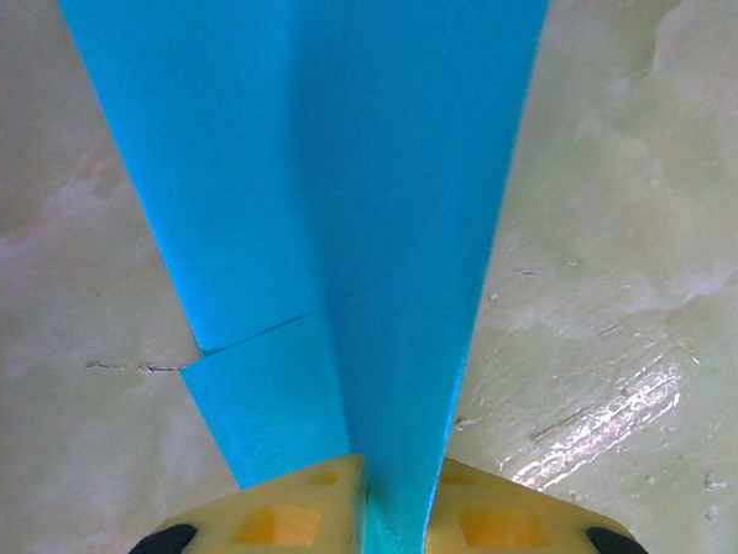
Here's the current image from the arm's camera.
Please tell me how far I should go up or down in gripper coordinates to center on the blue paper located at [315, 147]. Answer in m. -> It's 0.051 m up.
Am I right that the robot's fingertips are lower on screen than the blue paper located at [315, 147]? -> Yes.
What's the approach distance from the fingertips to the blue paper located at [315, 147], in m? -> I'd say 0.029 m.
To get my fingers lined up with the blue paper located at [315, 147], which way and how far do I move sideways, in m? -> Roughly 0.015 m left.
